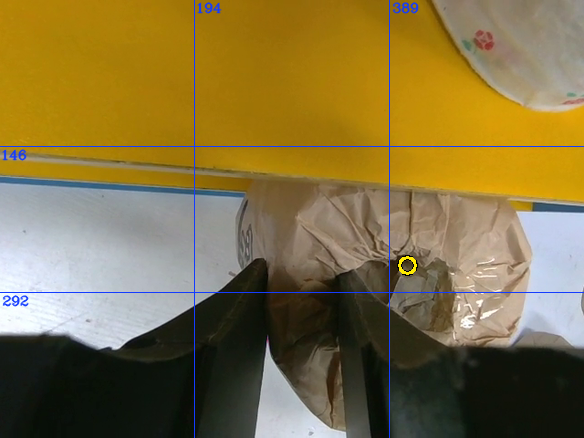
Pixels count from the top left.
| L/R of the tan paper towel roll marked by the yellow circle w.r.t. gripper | right |
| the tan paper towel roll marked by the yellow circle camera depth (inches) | 5.7 |
